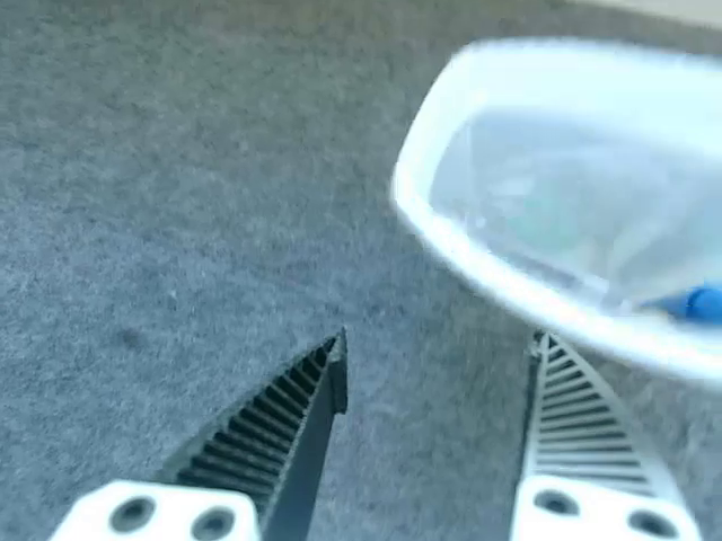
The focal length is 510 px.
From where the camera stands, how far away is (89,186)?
32.2 centimetres

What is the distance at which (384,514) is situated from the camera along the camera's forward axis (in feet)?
0.76

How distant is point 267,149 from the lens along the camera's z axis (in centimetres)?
33.4

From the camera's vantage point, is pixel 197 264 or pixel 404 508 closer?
pixel 404 508

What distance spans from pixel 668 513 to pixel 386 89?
0.33 meters

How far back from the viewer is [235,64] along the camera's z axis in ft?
1.22

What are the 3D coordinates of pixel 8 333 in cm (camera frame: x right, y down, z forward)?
(-19.1, 3.4, 27.6)

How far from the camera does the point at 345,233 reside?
0.994ft

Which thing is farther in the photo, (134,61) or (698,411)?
(134,61)

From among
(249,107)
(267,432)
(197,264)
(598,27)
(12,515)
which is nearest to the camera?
(267,432)

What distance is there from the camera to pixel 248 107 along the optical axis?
0.35 metres

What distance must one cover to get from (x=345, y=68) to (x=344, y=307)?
187 mm

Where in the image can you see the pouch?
(563,182)

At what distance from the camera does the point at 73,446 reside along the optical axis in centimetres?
24.8

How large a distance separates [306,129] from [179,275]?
5.06 inches

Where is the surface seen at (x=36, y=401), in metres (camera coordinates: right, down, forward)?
(-0.164, 0.066, 0.258)

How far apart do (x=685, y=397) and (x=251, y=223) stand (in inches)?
9.93

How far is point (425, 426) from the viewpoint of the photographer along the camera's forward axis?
0.822ft
